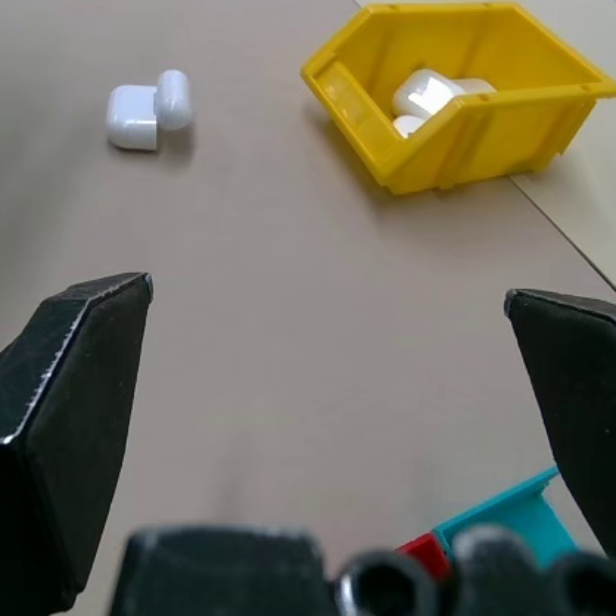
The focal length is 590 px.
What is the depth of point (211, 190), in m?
0.328
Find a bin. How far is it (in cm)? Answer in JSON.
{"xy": [510, 130], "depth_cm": 34.2}
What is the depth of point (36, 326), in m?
0.070
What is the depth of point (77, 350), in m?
0.067
